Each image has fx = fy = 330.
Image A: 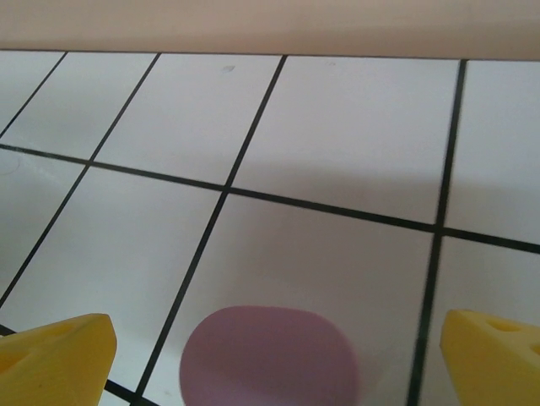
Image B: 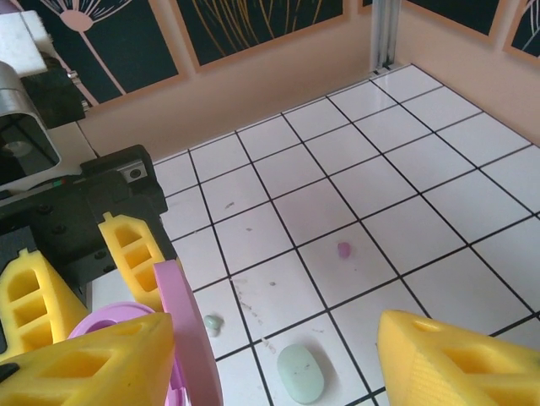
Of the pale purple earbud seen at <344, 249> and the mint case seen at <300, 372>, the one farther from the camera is the pale purple earbud.
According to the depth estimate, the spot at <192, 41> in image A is 23 cm from the camera.
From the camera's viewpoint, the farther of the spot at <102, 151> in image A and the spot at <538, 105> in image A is the spot at <102, 151> in image A.
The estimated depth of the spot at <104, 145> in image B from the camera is 66 cm.
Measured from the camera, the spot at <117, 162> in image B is 18 cm away.
